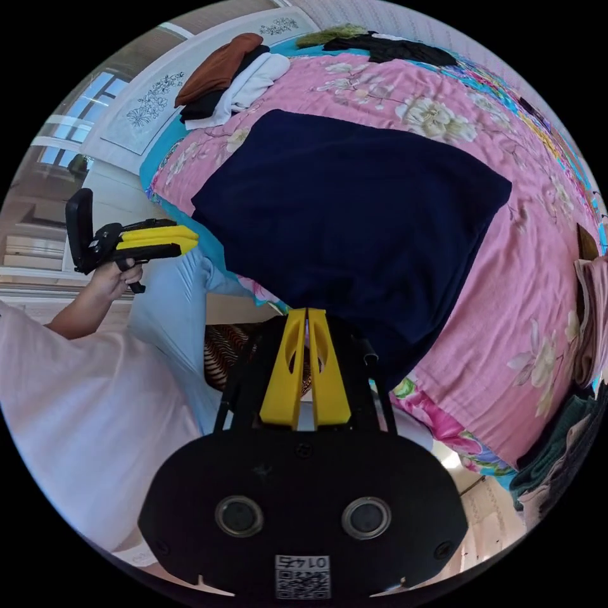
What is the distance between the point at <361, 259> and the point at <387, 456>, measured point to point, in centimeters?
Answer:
19.0 cm.
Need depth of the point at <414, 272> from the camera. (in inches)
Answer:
6.9 in.
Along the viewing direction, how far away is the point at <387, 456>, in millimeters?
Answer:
39 mm.
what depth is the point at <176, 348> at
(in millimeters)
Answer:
277 mm.
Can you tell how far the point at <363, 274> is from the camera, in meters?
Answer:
0.195 m.
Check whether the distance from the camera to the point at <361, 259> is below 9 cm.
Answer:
No.
